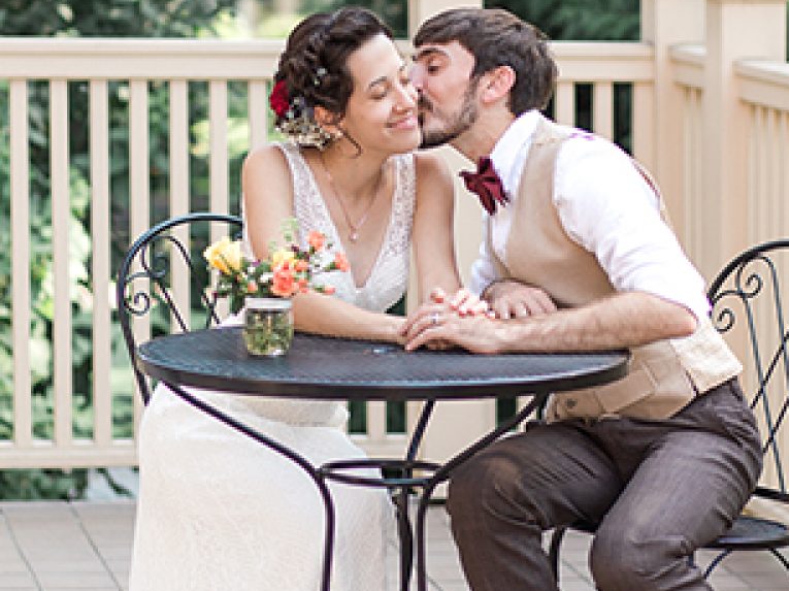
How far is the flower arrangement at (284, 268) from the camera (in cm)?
591.7
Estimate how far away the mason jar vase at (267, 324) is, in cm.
580.6
